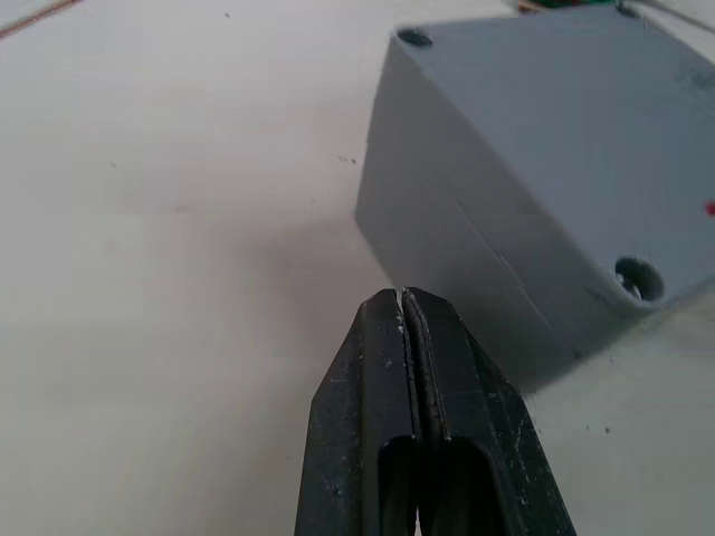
The actual distance between the point at (324, 426) and the point at (692, 228) is close to 67 mm.
The point at (610, 139) sits 85 mm from the camera.
The point at (273, 306) lies at roughly 108 mm from the camera.
Seen from the camera, the point at (692, 228) lies at a depth of 72 mm.
